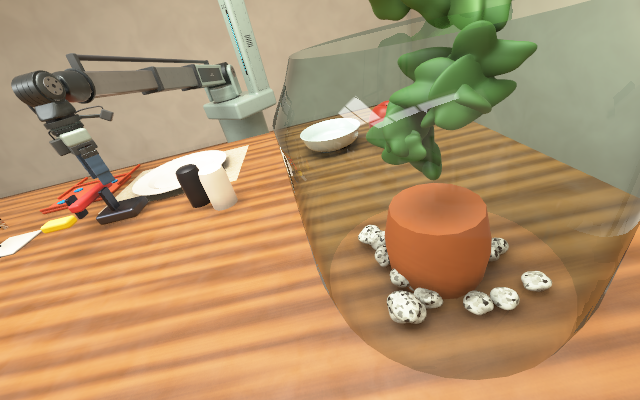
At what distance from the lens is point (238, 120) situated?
1589 mm

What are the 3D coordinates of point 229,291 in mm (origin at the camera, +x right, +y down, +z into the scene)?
(-141, 142, 431)

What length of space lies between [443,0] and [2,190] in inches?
240.85

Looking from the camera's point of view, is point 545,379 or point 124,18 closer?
point 545,379

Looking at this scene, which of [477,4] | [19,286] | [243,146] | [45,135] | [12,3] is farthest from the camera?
[45,135]

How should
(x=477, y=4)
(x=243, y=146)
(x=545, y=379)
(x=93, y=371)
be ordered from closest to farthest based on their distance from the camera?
1. (x=477, y=4)
2. (x=545, y=379)
3. (x=93, y=371)
4. (x=243, y=146)

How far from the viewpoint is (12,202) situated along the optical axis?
107.2 centimetres

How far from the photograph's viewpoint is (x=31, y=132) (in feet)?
12.172

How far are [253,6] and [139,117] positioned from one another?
208.5 centimetres

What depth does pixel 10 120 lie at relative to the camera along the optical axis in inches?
142.17

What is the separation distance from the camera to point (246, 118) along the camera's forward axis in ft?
5.242

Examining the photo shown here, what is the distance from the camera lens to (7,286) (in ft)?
1.900

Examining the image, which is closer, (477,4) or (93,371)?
(477,4)

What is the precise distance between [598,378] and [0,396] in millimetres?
681

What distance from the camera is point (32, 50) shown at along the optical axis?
3.258m

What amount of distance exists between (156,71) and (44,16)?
12.119 ft

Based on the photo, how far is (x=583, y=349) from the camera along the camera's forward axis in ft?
0.875

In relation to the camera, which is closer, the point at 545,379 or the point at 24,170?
the point at 545,379

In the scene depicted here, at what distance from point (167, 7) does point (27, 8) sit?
148.9cm

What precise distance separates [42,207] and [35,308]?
0.651m

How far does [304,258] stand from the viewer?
17.99 inches

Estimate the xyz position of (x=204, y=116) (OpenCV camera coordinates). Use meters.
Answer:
(-1.596, -1.154, 3.829)

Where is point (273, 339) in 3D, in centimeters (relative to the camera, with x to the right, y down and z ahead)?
(-5.8, 17.4, 34.6)
